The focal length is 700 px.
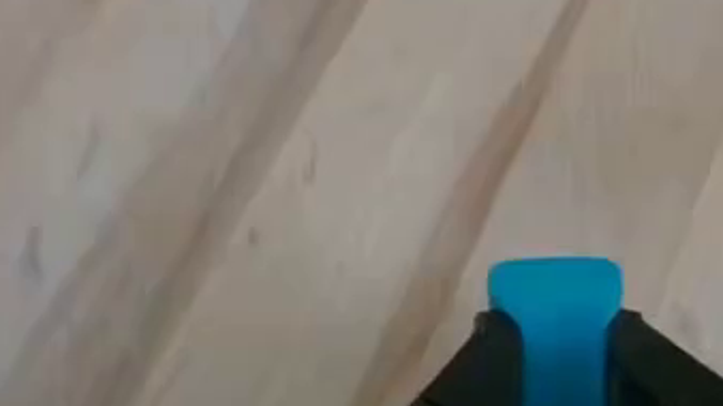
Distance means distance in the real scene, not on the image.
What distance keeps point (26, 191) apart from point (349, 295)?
6.1cm

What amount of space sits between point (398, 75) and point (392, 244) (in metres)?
0.036

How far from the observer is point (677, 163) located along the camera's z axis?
153 millimetres

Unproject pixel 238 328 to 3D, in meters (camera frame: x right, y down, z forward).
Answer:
(-0.023, 0.024, 0.139)

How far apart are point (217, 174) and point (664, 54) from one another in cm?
10.5

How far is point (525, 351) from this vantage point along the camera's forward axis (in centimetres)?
9.2

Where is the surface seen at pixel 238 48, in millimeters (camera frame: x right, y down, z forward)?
(-24, -31, 148)

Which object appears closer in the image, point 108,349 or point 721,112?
point 108,349

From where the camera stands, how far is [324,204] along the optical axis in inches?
5.69

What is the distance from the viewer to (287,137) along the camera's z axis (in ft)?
0.479

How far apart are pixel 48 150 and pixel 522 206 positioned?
93 mm

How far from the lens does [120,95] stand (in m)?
0.145

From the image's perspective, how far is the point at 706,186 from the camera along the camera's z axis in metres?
0.153

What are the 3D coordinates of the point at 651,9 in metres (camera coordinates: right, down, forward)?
(0.069, -0.047, 0.160)

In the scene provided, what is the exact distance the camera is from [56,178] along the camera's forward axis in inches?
5.55

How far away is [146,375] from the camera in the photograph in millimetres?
136

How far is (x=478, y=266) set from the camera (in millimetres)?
145

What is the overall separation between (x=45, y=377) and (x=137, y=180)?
0.126 feet
